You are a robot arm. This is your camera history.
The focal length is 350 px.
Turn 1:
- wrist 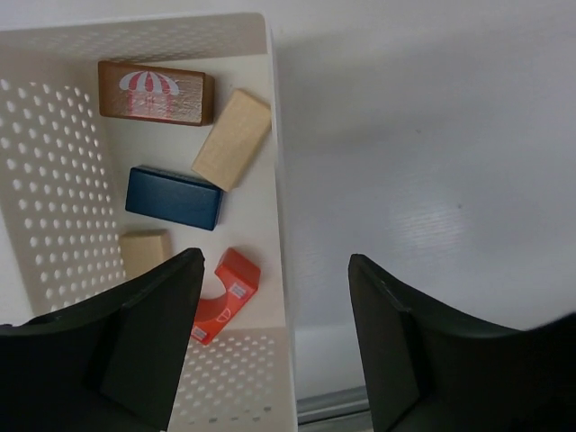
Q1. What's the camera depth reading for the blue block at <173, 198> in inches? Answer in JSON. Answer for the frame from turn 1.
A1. {"estimate_in": 9.3}

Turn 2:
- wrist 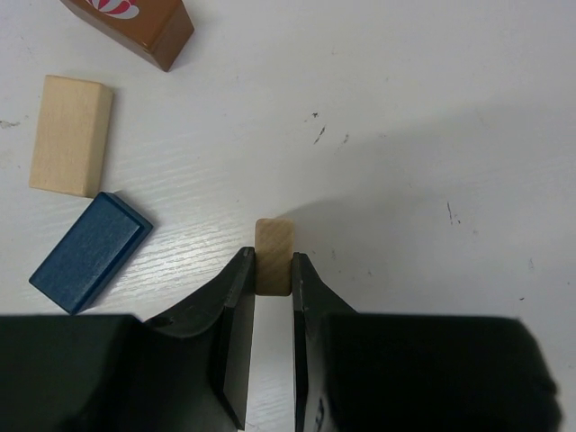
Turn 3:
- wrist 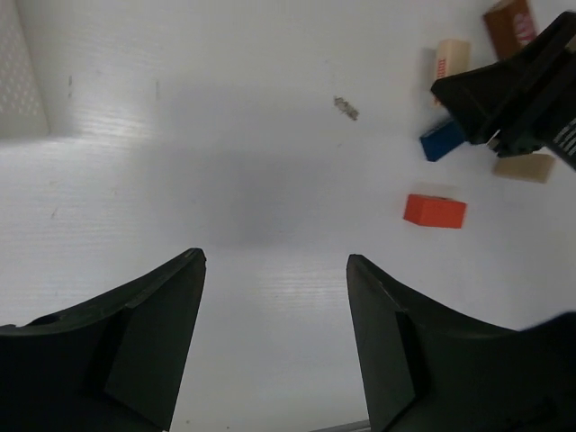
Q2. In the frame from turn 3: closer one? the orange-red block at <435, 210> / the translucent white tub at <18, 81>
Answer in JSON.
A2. {"estimate": "translucent white tub"}

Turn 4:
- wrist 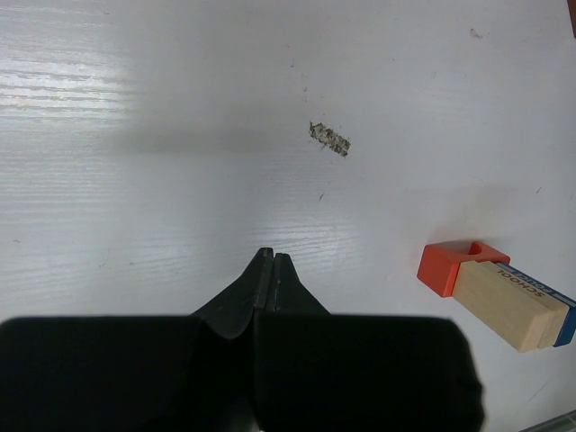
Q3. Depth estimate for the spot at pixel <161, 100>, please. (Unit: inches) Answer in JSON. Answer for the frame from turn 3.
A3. {"estimate_in": 11.5}

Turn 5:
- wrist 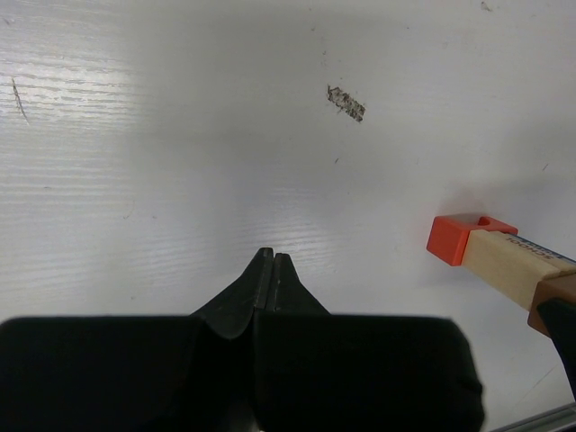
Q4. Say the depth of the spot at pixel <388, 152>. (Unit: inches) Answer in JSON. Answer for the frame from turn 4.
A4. {"estimate_in": 9.1}

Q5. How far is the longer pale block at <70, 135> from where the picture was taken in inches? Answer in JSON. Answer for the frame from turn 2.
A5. {"estimate_in": 7.0}

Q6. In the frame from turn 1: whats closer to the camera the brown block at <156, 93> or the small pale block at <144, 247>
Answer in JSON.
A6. {"estimate": "brown block"}

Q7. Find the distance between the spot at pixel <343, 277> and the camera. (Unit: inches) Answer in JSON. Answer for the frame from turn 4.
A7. {"estimate_in": 10.2}

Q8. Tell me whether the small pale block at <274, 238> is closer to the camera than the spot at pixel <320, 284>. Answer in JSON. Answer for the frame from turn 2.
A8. {"estimate": false}

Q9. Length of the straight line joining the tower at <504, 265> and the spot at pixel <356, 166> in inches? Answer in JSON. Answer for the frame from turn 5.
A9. {"estimate_in": 4.6}

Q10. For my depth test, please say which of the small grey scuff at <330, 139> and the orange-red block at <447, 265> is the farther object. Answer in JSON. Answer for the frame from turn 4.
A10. {"estimate": "orange-red block"}

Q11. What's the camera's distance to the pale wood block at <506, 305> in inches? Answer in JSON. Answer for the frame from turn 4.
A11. {"estimate_in": 8.6}

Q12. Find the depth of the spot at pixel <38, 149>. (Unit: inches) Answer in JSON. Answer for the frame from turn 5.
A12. {"estimate_in": 6.9}

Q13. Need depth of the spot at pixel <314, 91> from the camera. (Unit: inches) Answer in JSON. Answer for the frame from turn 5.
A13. {"estimate_in": 8.4}

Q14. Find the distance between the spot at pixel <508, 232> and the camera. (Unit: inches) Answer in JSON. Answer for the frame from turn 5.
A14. {"estimate_in": 10.8}

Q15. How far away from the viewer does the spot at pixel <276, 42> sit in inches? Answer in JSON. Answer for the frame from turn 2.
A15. {"estimate_in": 7.7}

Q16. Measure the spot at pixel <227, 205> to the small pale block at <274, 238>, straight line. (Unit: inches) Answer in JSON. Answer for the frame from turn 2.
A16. {"estimate_in": 2.6}

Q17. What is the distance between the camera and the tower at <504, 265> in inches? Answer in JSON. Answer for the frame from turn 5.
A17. {"estimate_in": 9.1}

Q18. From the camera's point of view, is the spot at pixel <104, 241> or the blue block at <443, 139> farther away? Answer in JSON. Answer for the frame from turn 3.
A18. {"estimate": "blue block at <443, 139>"}

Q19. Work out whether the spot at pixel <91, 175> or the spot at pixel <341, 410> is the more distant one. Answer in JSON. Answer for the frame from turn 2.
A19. {"estimate": "spot at pixel <91, 175>"}

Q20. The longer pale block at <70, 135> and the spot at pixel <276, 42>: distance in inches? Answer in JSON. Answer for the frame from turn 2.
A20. {"estimate_in": 4.7}

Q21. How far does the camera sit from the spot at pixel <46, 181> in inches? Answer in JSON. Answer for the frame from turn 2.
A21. {"estimate_in": 7.0}

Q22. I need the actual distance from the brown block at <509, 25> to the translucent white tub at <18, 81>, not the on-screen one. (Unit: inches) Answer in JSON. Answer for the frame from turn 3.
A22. {"estimate_in": 17.6}

